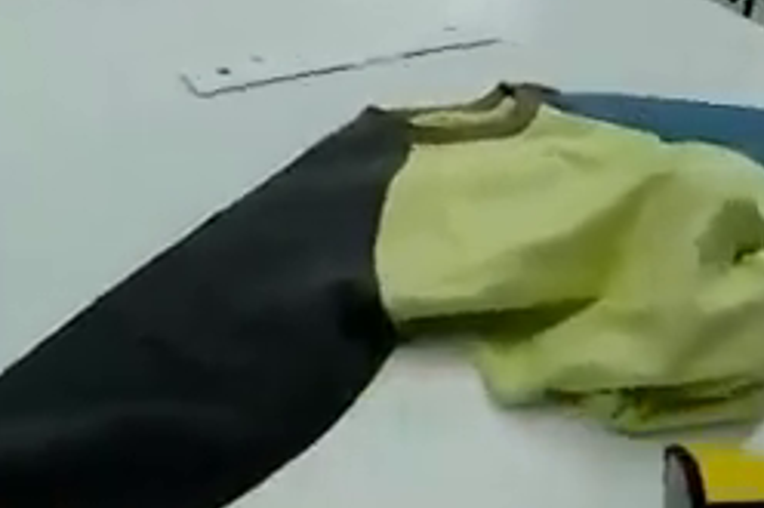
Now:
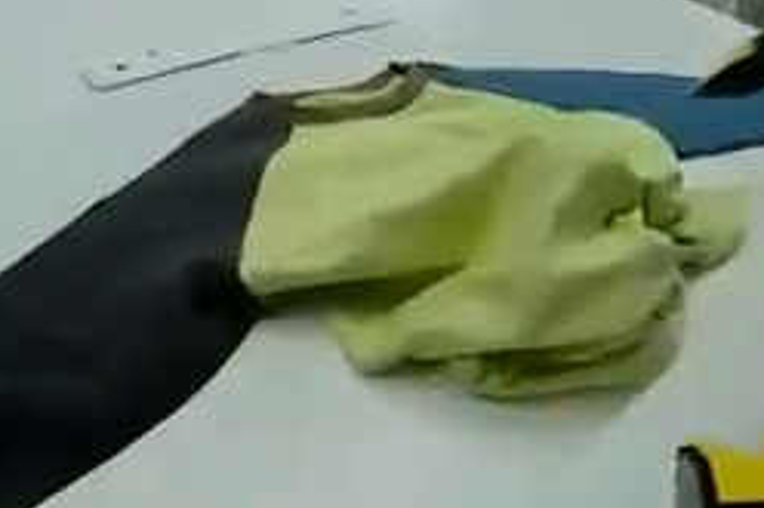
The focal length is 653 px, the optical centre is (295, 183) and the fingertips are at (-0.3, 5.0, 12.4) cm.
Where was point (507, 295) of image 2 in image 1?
[651, 330]
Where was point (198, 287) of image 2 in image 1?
[344, 310]
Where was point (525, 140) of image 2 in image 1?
[660, 175]
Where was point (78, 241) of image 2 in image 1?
[197, 254]
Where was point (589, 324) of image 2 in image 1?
[724, 362]
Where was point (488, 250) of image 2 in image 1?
[622, 284]
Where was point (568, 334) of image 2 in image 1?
[705, 370]
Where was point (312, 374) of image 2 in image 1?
[452, 403]
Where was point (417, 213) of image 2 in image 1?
[561, 246]
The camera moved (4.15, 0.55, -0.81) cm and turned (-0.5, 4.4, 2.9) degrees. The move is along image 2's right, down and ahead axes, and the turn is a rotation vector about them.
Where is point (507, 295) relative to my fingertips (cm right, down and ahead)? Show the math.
Same point in image 1: (651, 330)
Lens distortion: too large to triangulate
Depth by eye ≈ 24.5 cm
Right of the camera ≈ 8.3 cm
Down from the camera ≈ 4.4 cm
Offset = (right, down, depth) - fingertips = (8.3, 4.4, 24.5) - (-0.3, 5.0, 12.4) = (8.6, -0.6, 12.1) cm
Is that point where the fingertips would close? no
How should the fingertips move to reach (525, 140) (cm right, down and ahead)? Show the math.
Same point in image 1: (660, 175)
Lens distortion: too large to triangulate
Depth by eye ≈ 28.4 cm
Right of the camera ≈ 10.5 cm
Down from the camera ≈ -2.0 cm
Offset = (right, down, depth) - fingertips = (10.5, -2.0, 28.4) - (-0.3, 5.0, 12.4) = (10.8, -7.0, 16.0) cm
Is that point where the fingertips would close? no
